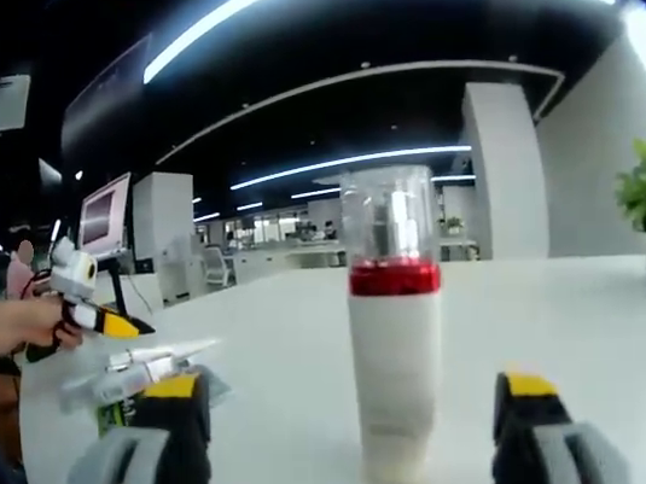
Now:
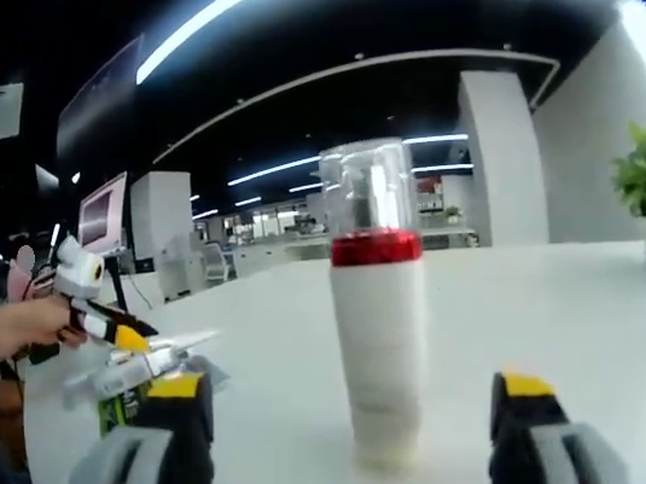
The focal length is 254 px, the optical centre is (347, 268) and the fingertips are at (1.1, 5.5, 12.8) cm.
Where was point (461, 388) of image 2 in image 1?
[470, 404]
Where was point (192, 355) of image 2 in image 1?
[193, 364]
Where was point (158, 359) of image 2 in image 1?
[159, 367]
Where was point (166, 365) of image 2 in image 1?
[166, 374]
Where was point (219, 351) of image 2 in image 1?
[220, 360]
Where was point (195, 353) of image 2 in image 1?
[195, 362]
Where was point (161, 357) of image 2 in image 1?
[162, 366]
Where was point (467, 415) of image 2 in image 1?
[476, 432]
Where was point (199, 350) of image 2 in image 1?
[200, 359]
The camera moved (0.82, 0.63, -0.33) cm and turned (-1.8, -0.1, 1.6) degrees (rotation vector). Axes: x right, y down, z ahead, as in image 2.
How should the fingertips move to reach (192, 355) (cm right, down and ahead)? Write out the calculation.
Same point in image 1: (193, 364)
Lens distortion: too large to triangulate
Estimated depth ≈ 26.7 cm
Right of the camera ≈ -19.8 cm
Down from the camera ≈ 11.1 cm
From the fingertips = (right, down, depth) - fingertips = (-19.8, 11.1, 26.7) - (1.1, 5.5, 12.8) = (-20.9, 5.6, 13.9) cm
If I closed now, would that point be between the fingertips? no
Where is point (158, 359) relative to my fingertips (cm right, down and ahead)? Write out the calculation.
Same point in image 1: (159, 367)
Lens distortion: too large to triangulate
Estimated depth ≈ 20.4 cm
Right of the camera ≈ -20.3 cm
Down from the camera ≈ 9.7 cm
From the fingertips = (right, down, depth) - fingertips = (-20.3, 9.7, 20.4) - (1.1, 5.5, 12.8) = (-21.4, 4.2, 7.6) cm
If I closed now, would that point be between the fingertips? no
